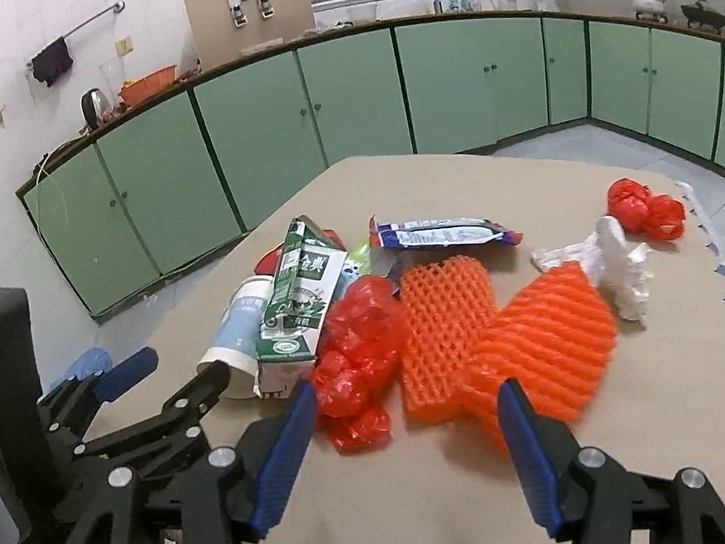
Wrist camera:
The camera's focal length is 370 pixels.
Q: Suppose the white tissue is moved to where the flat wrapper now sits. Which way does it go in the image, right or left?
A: left
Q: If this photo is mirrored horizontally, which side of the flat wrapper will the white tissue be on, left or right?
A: left
